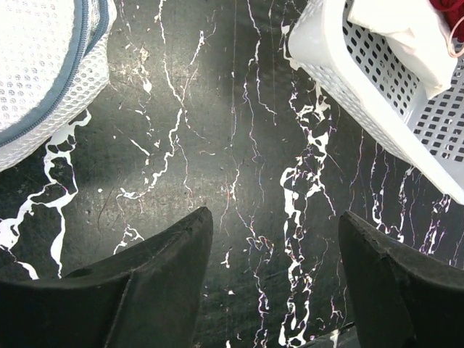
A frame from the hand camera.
<question>Moving forward 0.12 metres, would the gripper's fingertips stop short of the white perforated plastic basket @ [441, 133]?</question>
<answer>yes</answer>
<question>Keeping the gripper fixed, does the white perforated plastic basket @ [441, 133] need to slide rightward to come in line with it?</question>
<answer>no</answer>
<question>quick one: does the bag @ [42, 40] move right or left to get to the white perforated plastic basket @ [441, 133]?</question>
<answer>right</answer>
<question>When the bag @ [42, 40] is moved to the white perforated plastic basket @ [441, 133], is the motion up or down in the image?</question>
<answer>down</answer>
<question>Quick one: is the white perforated plastic basket @ [441, 133] farther from the lens than the bag @ [42, 40], or closer?</question>
<answer>farther</answer>
